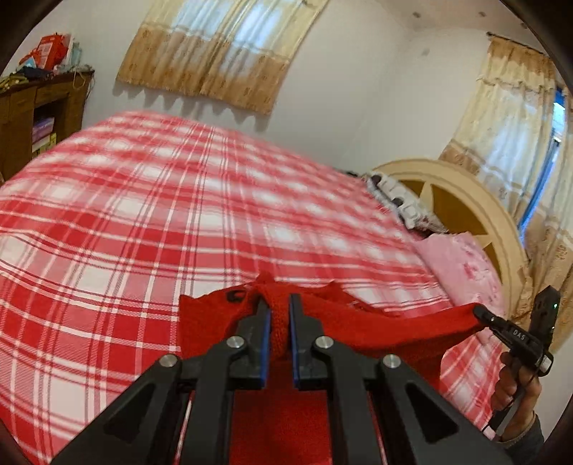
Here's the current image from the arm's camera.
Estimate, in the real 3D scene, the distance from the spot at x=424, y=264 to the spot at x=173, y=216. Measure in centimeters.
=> Approximately 83.2 cm.
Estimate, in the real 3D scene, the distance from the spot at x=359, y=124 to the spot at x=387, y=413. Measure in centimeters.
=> Approximately 222.7 cm.
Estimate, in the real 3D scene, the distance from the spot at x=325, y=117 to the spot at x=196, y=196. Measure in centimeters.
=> Approximately 173.5 cm.
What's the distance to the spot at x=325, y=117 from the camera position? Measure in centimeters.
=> Approximately 167.6 cm.
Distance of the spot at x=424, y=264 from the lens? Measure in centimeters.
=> Approximately 70.4 cm.
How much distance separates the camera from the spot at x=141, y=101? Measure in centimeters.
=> Approximately 119.7 cm.
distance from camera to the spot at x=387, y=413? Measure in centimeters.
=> Approximately 4.8 cm.
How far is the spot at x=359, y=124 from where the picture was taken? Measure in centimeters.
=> Approximately 177.9 cm.
